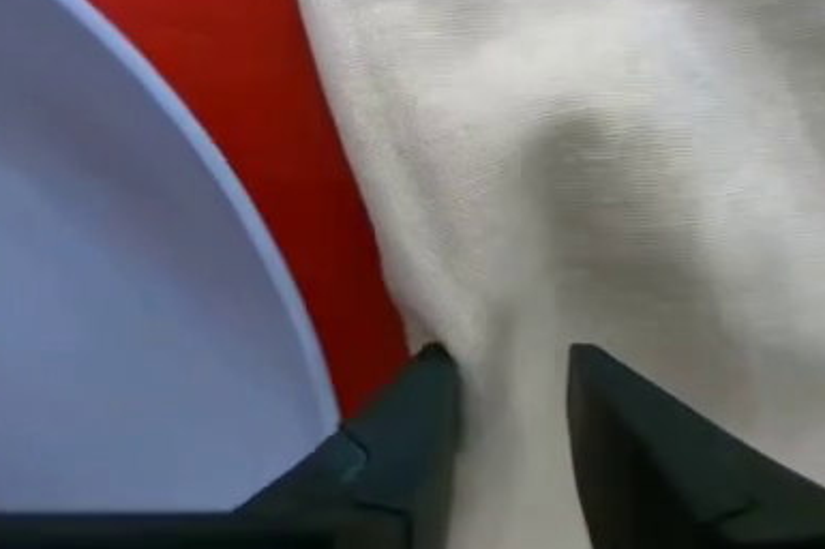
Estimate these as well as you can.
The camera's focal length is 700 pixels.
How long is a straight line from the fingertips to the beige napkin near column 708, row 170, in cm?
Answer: Something like 5.0 cm.
